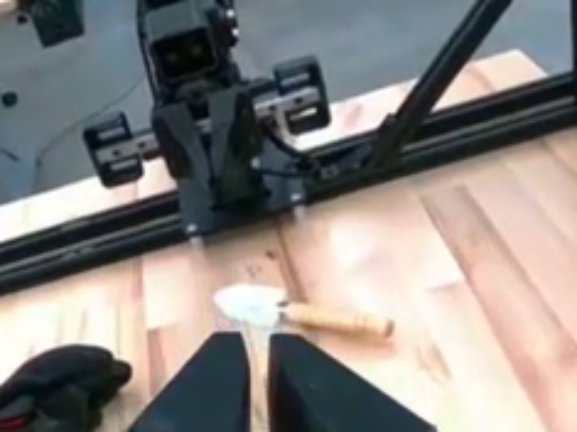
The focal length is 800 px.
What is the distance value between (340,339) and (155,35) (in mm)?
283

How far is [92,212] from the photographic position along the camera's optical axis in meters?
0.891

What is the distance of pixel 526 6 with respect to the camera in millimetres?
3041

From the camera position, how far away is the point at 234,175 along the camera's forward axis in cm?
78.7

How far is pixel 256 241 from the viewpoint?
0.790 metres

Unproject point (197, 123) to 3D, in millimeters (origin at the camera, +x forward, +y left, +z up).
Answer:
(587, 69, 68)

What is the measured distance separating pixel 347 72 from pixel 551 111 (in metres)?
2.152

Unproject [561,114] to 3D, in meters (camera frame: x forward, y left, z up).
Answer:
(0.829, -0.266, 0.100)

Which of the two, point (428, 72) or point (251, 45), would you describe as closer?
point (428, 72)

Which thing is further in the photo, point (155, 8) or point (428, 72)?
point (428, 72)

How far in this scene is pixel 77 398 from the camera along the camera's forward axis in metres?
0.607

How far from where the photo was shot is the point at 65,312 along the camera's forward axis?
29.99 inches

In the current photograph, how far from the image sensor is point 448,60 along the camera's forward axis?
76.8cm

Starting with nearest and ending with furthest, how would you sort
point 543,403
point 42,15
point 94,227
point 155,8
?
point 543,403
point 155,8
point 94,227
point 42,15

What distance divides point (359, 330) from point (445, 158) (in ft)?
0.832

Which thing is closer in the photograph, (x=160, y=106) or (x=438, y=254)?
(x=160, y=106)

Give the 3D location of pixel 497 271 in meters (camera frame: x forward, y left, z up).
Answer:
(0.688, -0.170, -0.046)

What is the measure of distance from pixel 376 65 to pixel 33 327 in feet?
7.692

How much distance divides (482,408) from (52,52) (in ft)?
11.552

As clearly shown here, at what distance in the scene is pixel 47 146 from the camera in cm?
295.7

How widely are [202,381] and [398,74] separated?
9.314ft

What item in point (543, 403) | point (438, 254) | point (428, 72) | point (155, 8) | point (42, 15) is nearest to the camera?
point (543, 403)

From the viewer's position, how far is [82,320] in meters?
0.748
